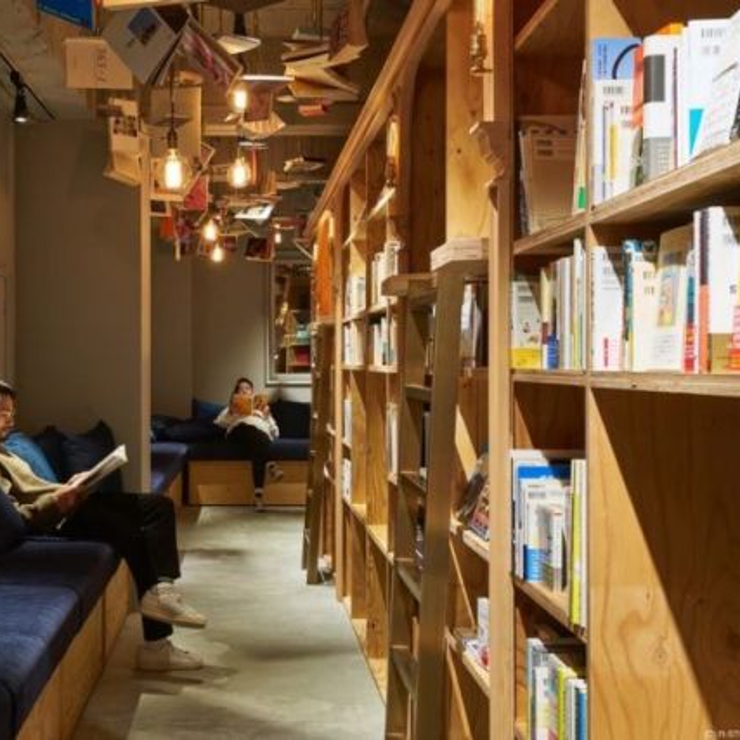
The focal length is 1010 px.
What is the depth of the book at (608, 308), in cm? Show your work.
Edge pixels: (604, 246), (604, 370)
True size ≈ 21.6 cm
Size in the image = 370 - 246 = 124 px
Distance = focal length * true size / size in the image = 1010 * 21.6 / 124 = 175.9 cm
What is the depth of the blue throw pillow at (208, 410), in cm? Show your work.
Edge pixels: (191, 402), (224, 409)
True size ≈ 36.5 cm
Size in the image = sqrt((224 - 191)^2 + (409 - 402)^2) = 34 px
Distance = focal length * true size / size in the image = 1010 * 36.5 / 34 = 1084.3 cm
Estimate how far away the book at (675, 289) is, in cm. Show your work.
Edge pixels: (677, 228), (667, 370)
True size ≈ 21.8 cm
Size in the image = sqrt((677 - 667)^2 + (370 - 228)^2) = 142 px
Distance = focal length * true size / size in the image = 1010 * 21.8 / 142 = 155.1 cm
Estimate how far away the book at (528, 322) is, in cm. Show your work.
Edge pixels: (526, 276), (526, 369)
True size ≈ 20.9 cm
Size in the image = 369 - 276 = 93 px
Distance = focal length * true size / size in the image = 1010 * 20.9 / 93 = 227.0 cm
